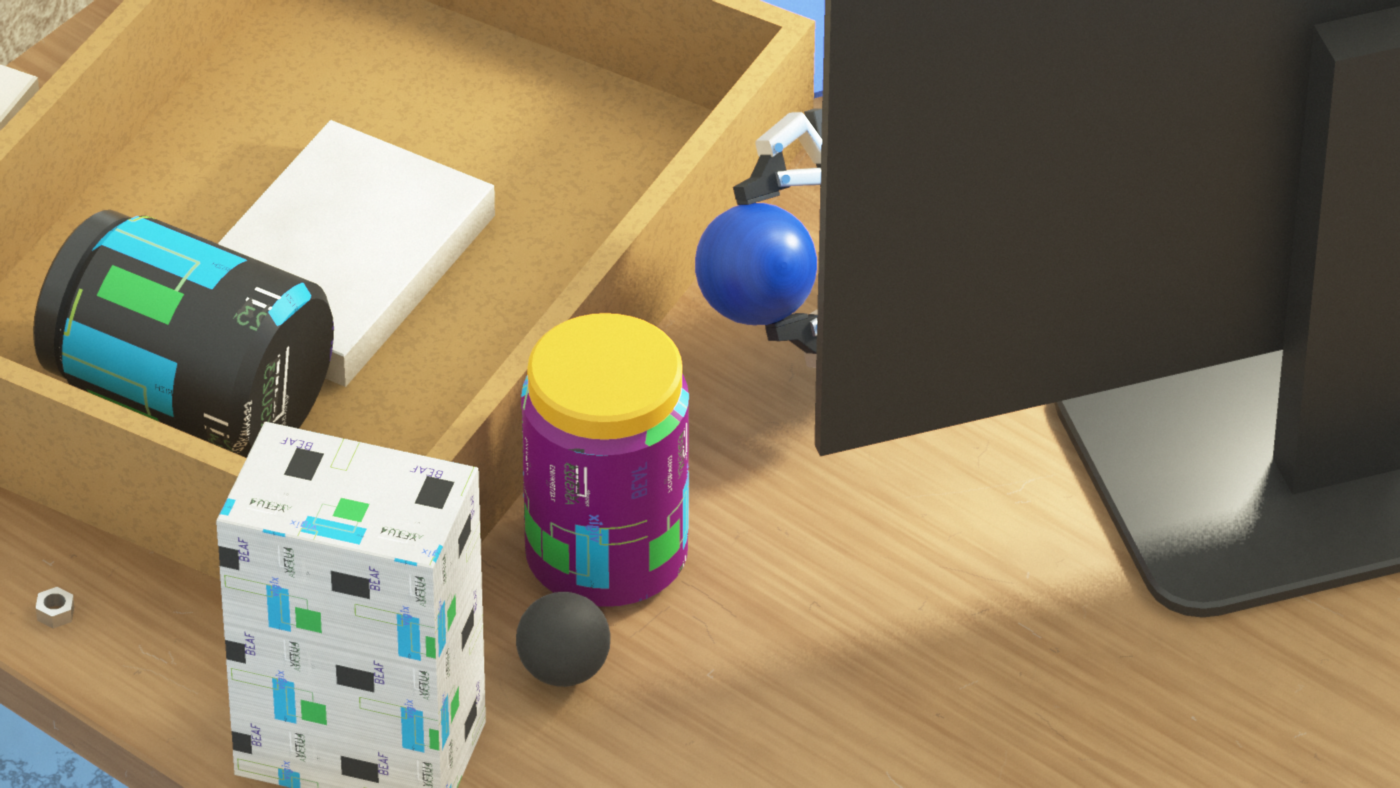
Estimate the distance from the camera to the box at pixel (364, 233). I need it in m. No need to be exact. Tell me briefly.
Somewhere near 3.1 metres.
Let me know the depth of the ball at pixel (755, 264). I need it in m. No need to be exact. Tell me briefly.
2.9 metres from the camera.
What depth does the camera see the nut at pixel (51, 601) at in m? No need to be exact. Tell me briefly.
2.9 metres.
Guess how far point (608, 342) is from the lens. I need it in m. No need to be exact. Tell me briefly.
It's 2.9 metres away.
